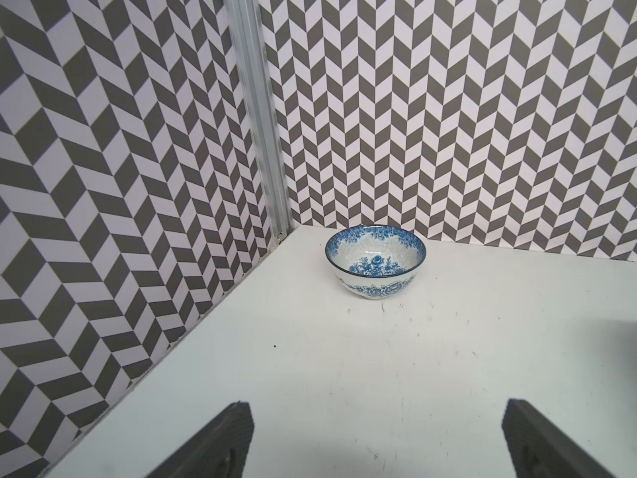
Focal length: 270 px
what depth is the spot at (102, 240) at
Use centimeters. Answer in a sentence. The camera sees the spot at (102, 240) at a depth of 28.6 cm.
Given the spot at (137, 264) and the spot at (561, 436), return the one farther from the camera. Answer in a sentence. Measured from the camera, the farther of the spot at (137, 264) and the spot at (561, 436) is the spot at (137, 264).
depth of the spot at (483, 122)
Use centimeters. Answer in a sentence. Along the camera's viewing axis, the spot at (483, 122) is 37.4 cm out.
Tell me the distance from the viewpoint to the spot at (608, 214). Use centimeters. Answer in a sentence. As far as I can tell, the spot at (608, 214) is 35.7 cm from the camera.
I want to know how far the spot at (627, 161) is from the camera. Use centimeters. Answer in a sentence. Seen from the camera, the spot at (627, 161) lies at a depth of 32.6 cm.
